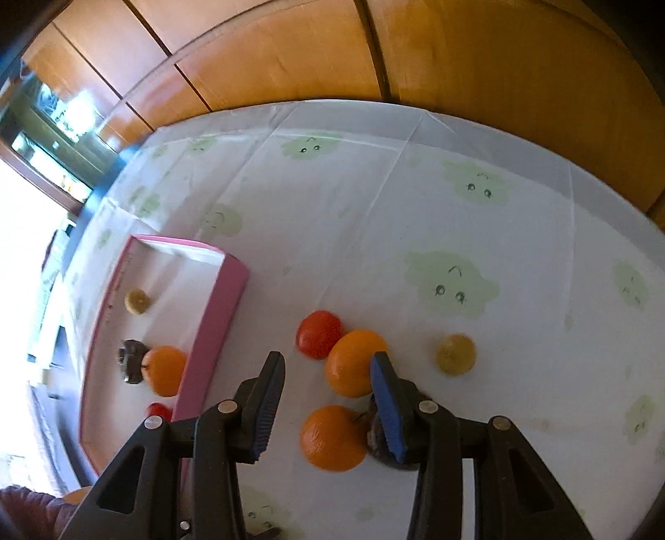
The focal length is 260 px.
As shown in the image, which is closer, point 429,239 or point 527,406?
point 527,406

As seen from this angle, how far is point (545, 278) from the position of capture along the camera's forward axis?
0.433 ft

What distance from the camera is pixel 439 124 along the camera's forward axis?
0.199 meters

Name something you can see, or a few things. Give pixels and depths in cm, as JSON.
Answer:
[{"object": "white cloth", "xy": [498, 257], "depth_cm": 14.8}, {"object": "tomato", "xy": [319, 334], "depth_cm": 14.7}, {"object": "small yellow fruit", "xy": [456, 354], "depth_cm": 12.4}, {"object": "dark fruit", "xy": [374, 436], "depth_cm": 10.6}]

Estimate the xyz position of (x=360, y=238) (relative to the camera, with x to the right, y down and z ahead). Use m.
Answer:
(0.024, -0.038, 0.182)

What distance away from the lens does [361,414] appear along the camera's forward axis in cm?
12.3

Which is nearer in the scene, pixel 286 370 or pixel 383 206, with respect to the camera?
pixel 286 370

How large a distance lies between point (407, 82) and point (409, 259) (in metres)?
0.221

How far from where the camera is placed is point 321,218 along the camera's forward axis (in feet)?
0.648

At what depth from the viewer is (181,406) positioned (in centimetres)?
14.6

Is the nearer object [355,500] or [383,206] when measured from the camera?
[355,500]

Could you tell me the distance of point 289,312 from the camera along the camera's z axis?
0.585 feet

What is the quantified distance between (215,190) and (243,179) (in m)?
0.038

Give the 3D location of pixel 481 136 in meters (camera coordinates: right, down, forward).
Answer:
(0.150, -0.150, 0.183)

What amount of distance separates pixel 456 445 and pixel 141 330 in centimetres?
28.0

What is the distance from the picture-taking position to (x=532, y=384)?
0.115m

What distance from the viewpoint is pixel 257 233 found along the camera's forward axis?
21.2cm

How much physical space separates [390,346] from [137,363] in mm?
215
